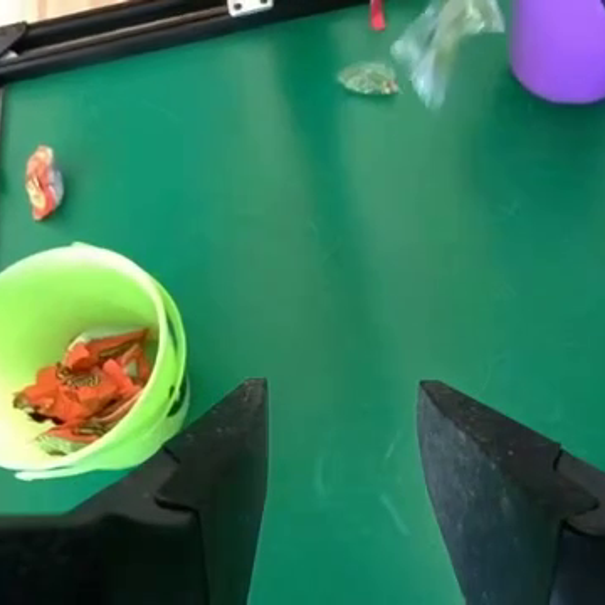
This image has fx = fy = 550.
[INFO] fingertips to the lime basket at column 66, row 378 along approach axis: 25.8 cm
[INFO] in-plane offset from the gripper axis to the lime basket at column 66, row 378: Left 17.9 cm; down 12.9 cm
